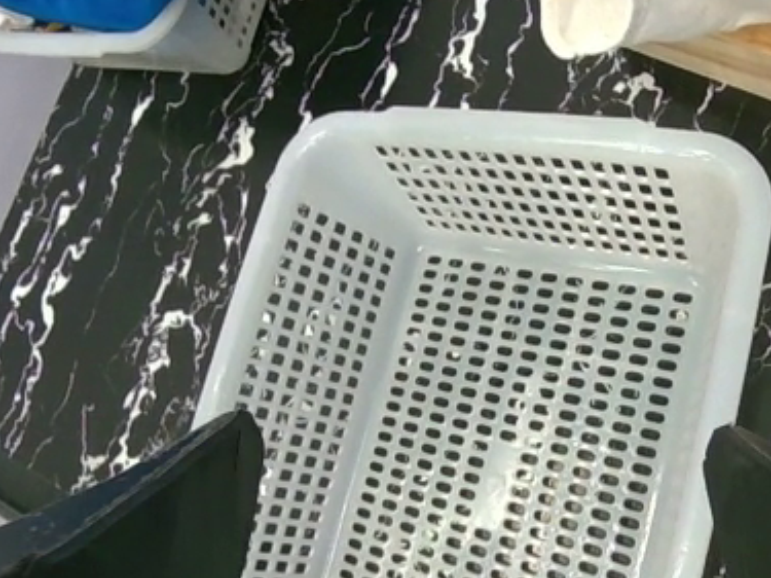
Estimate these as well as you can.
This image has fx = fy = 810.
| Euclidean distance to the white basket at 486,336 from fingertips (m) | 0.331 |
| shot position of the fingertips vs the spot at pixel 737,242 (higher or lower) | lower |
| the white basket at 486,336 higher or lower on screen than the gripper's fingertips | higher |
